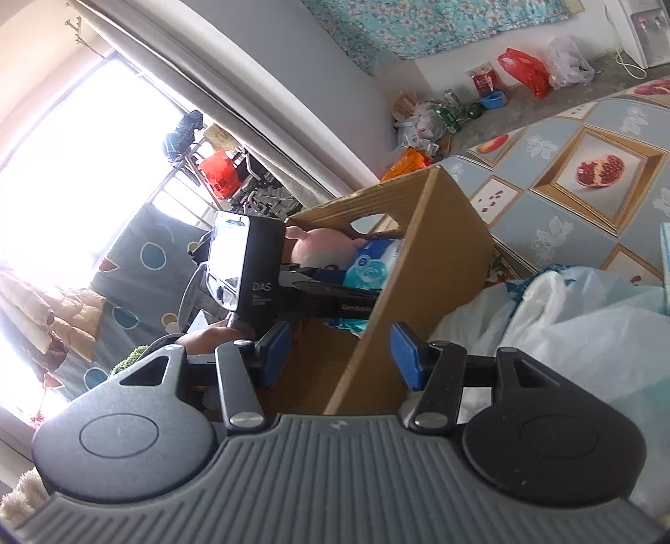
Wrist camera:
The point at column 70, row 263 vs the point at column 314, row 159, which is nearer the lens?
the point at column 314, row 159
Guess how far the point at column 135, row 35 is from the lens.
1.09 m
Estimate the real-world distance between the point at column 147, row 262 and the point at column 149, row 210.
0.40 m
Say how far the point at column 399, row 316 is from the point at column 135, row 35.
1.86 m
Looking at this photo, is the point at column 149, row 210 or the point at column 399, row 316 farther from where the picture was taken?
the point at column 149, row 210
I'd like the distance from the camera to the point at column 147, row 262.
2.03 m
